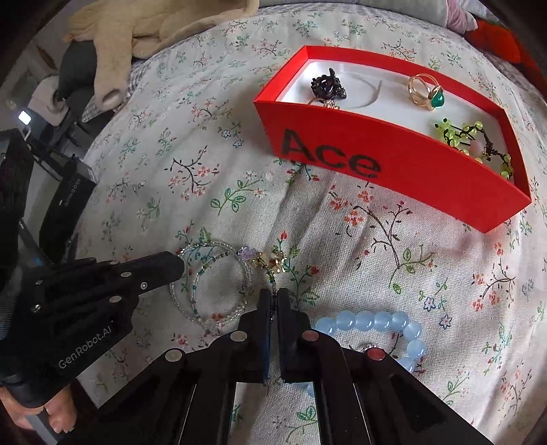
From the lens, pixel (301, 106) is about 94 mm away.
The distance of pixel (429, 223) from pixel (311, 351) is about 109 mm.
Seen from the camera, of pixel (311, 351) and pixel (180, 232) the further one is pixel (180, 232).
Seen from the camera, pixel (222, 250) lies at a depth of 146 mm.
The z-distance from the camera to pixel (429, 223) is 110 mm.
